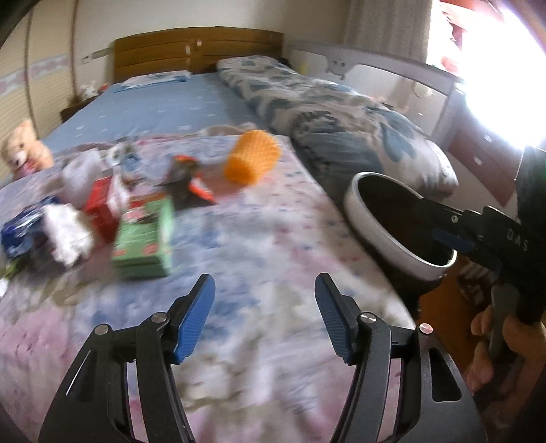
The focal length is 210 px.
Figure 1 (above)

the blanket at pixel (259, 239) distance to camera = 21.9cm
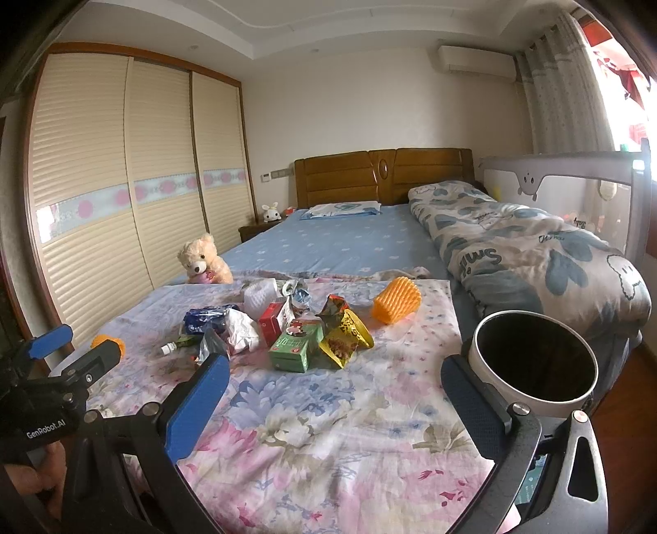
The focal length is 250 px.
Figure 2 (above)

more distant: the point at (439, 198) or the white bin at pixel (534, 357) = the point at (439, 198)
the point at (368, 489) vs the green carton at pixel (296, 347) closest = the point at (368, 489)
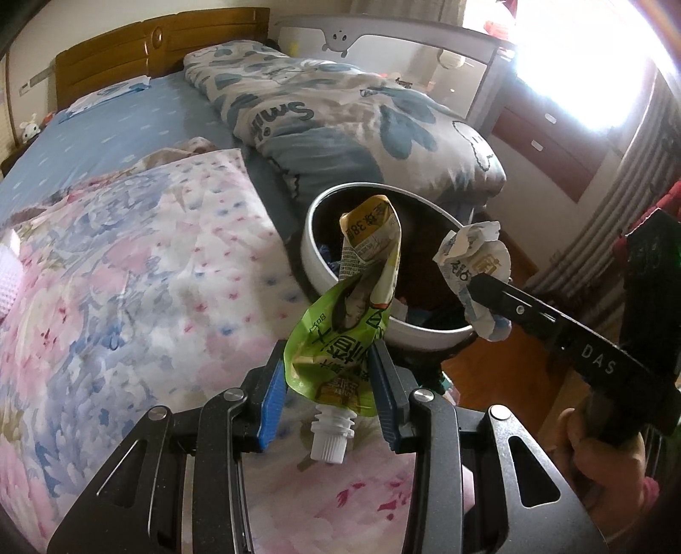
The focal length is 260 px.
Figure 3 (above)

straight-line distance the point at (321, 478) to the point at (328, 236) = 23.6cm
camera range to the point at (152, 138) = 54.5cm
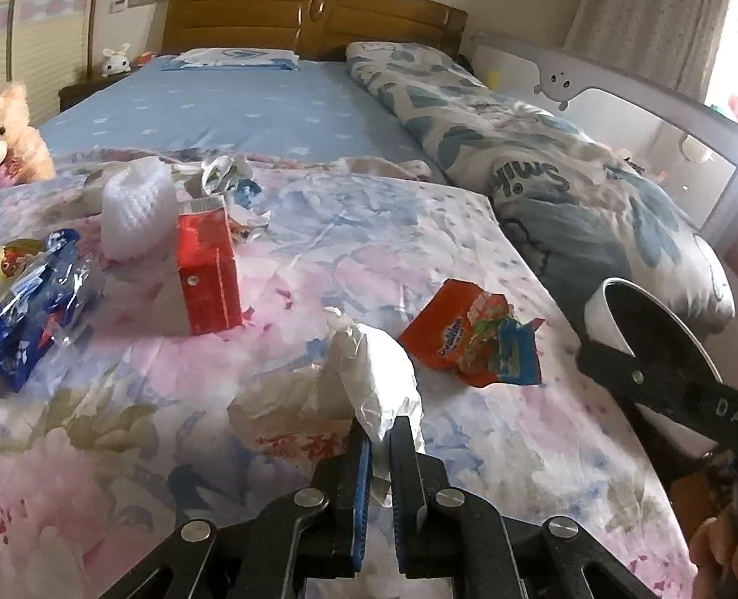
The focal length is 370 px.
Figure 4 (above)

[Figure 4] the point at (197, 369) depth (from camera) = 18.1cm
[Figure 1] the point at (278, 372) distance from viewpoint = 12.7cm
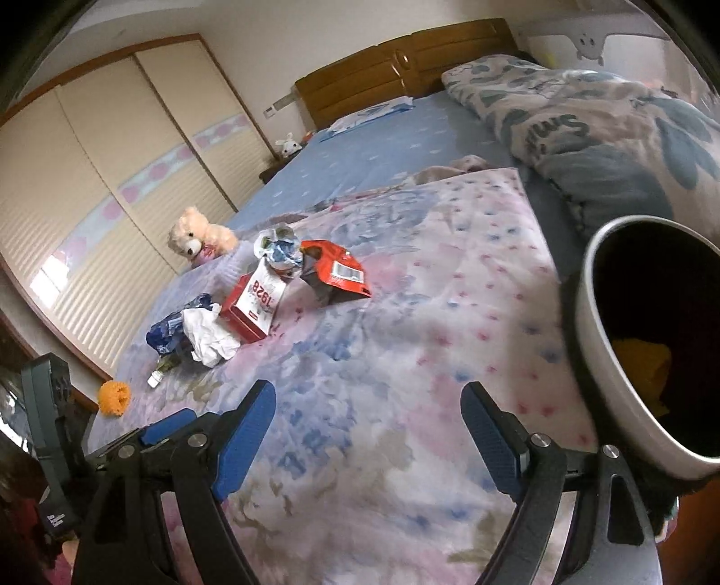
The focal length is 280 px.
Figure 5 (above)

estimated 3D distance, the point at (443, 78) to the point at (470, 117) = 101.2cm
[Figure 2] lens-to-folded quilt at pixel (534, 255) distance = 44.6cm
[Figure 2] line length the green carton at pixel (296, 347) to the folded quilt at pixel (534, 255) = 54.4cm
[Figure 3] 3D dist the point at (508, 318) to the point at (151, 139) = 84.5cm
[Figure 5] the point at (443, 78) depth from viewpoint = 137.4cm
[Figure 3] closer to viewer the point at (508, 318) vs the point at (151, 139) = the point at (508, 318)
